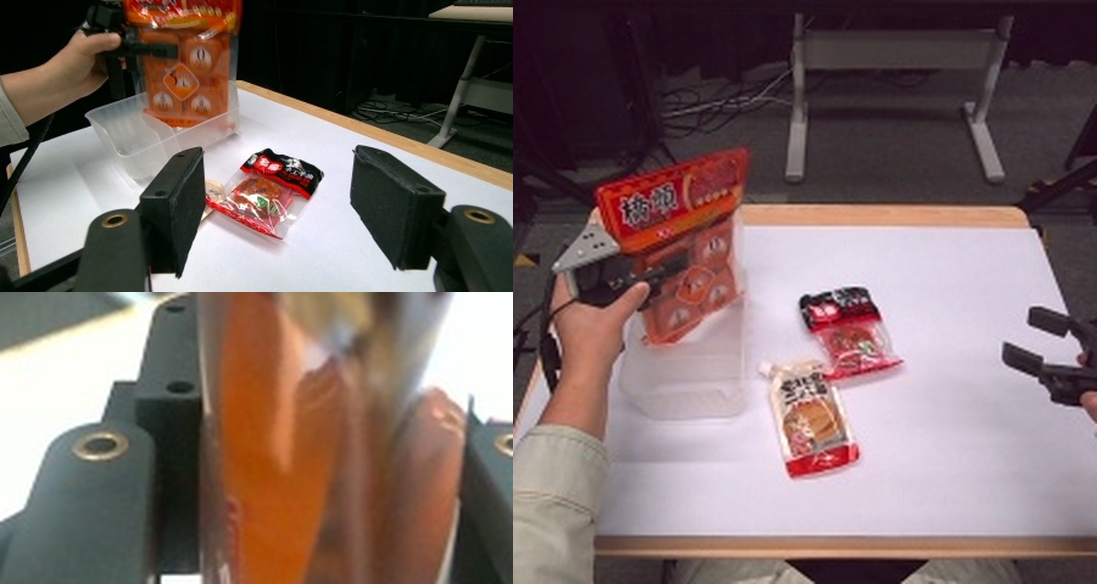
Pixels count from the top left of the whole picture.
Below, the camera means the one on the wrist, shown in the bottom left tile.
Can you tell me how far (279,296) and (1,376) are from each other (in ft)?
1.18

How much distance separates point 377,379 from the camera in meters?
0.06

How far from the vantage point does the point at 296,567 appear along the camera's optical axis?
68 mm

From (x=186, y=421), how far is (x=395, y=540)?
3.2 cm

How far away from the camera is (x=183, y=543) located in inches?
3.48

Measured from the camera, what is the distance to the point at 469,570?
0.263 ft

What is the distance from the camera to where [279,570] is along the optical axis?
2.71 inches

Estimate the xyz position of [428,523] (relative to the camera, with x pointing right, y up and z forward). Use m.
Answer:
(0.017, -0.009, 0.068)

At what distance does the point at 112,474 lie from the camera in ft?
0.24

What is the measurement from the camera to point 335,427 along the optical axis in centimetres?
6.2

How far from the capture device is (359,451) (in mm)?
63

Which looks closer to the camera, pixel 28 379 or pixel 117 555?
pixel 117 555

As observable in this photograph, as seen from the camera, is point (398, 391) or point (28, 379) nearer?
point (398, 391)

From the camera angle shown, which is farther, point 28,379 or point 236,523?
point 28,379

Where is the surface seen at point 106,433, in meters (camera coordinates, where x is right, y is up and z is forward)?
(-0.019, 0.001, 0.080)

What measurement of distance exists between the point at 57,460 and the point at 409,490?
3.9 cm
